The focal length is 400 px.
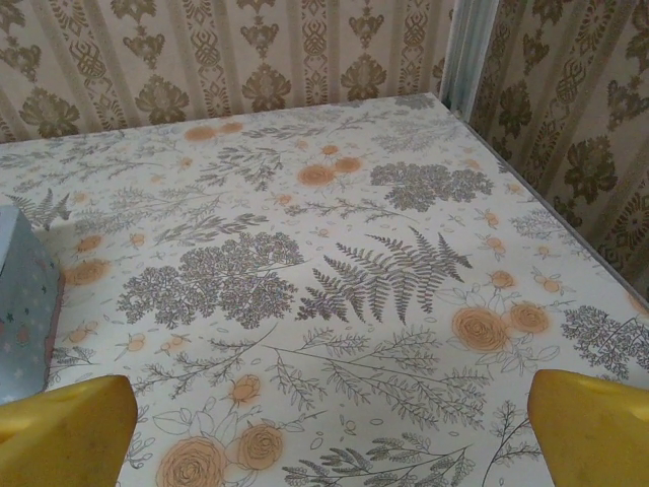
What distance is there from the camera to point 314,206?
40.3 centimetres

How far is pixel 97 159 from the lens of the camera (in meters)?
0.47

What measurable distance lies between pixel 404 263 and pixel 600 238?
227 millimetres

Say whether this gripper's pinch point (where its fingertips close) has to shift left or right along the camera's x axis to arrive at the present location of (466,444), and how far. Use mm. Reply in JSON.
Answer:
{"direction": "right", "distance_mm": 83}

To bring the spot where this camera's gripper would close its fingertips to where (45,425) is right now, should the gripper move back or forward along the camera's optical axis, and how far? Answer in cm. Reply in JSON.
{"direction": "back", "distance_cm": 2.4}

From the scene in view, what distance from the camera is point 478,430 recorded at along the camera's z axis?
0.24 m

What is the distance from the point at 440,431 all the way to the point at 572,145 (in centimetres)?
34.6

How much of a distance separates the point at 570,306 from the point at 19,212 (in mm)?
423

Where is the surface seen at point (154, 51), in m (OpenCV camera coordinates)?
(-0.216, -0.240, 0.490)

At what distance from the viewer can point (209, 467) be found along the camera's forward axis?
23.0 cm

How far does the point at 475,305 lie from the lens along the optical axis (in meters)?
0.31

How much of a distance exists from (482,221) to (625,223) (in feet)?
0.45

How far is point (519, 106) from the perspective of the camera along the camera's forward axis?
0.50 metres

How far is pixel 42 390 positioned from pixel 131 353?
5.8 cm

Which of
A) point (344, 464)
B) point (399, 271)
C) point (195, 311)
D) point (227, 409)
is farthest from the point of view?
point (399, 271)

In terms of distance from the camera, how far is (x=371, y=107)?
0.56 m

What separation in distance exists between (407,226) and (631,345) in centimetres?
19.5

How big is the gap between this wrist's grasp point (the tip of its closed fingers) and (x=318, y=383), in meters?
0.18

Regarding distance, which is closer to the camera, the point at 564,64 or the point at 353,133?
the point at 564,64

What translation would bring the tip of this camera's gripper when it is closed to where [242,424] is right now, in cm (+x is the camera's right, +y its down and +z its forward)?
(-5.4, 7.9, 15.5)

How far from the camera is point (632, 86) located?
13.60 inches

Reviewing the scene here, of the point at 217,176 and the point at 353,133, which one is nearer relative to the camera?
the point at 217,176

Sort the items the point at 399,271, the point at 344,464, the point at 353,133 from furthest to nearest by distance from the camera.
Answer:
1. the point at 353,133
2. the point at 399,271
3. the point at 344,464

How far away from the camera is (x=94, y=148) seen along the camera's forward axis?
492mm

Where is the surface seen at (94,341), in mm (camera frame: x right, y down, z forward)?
(-174, 73, 293)

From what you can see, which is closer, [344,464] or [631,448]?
[631,448]

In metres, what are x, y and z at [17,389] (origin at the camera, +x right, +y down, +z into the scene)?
(-0.195, 0.092, 0.246)
